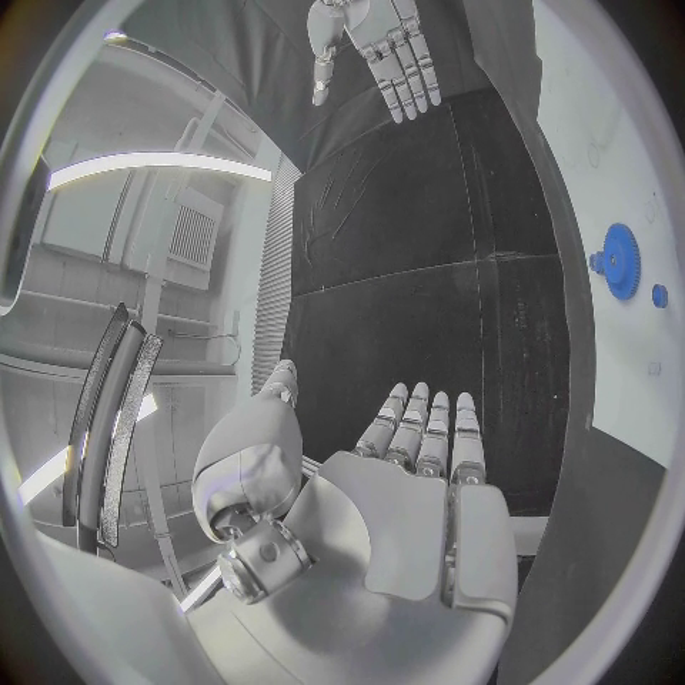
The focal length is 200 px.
Prompt: The point at x=465, y=288 closer than the point at x=230, y=367? Write 1 for yes and 0 for no.
Response: 1

Prompt: What is the distance between the point at x=464, y=387 and the point at x=230, y=367, measured point to point? Roughly is fine. Reply in plain English.
Response: Straight-line distance, the point at x=464, y=387 to the point at x=230, y=367: 1.7 m.

Prompt: How far is the point at x=464, y=387 from where the picture was taken? Roughly is fine. Answer in a sentence.
Response: The depth at the point at x=464, y=387 is 0.6 m.

